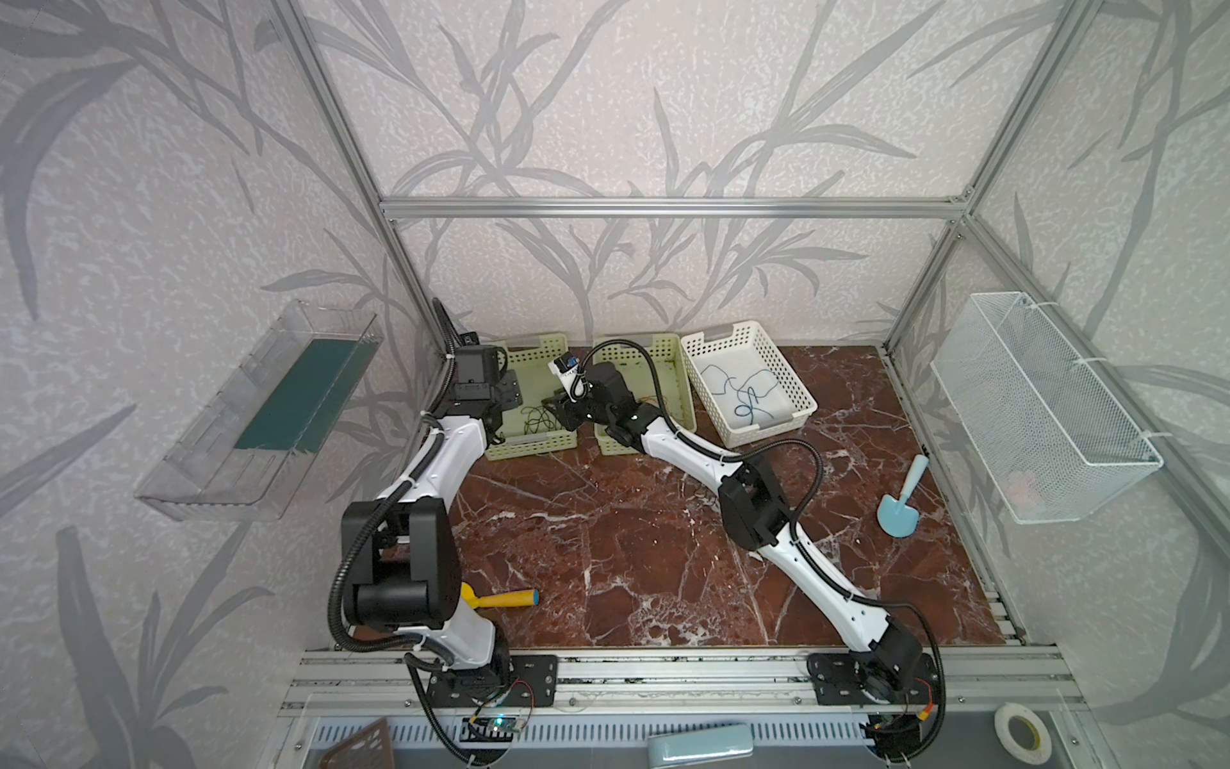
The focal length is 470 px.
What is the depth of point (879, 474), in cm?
100.3
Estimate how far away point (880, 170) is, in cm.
93.7
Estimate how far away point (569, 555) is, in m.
0.89
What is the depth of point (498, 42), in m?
0.77
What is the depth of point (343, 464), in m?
0.89
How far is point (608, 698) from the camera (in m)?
0.74
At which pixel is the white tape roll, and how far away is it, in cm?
(1008, 711), 71.8 cm
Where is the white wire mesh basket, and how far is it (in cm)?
(1054, 436), 64.1 cm
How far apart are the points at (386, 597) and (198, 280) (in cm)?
48.7
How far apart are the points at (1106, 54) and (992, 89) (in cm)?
14.5
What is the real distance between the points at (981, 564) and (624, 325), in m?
0.93
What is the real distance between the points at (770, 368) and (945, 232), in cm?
46.7
